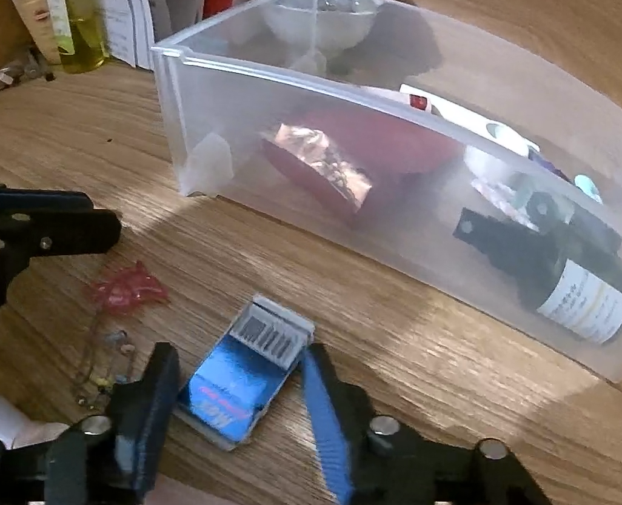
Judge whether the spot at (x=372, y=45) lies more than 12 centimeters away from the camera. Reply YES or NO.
YES
